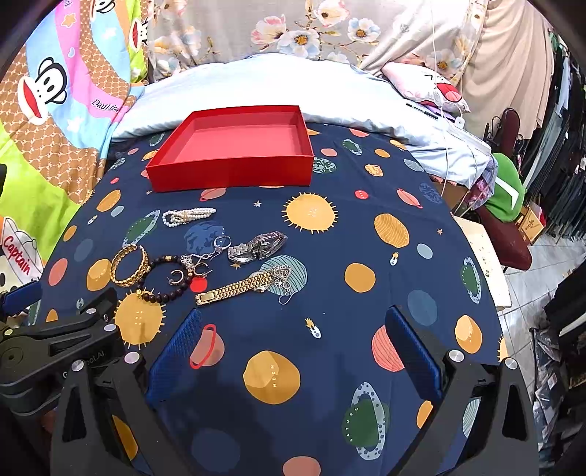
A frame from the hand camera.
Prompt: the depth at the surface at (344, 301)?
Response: Roughly 21.4 centimetres.

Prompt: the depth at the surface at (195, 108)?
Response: Roughly 44.8 centimetres.

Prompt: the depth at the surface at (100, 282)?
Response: Roughly 19.8 centimetres.

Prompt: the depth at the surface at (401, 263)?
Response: Roughly 24.6 centimetres.

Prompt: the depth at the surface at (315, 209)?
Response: Roughly 28.9 centimetres.

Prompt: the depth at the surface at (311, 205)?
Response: Roughly 29.2 centimetres.

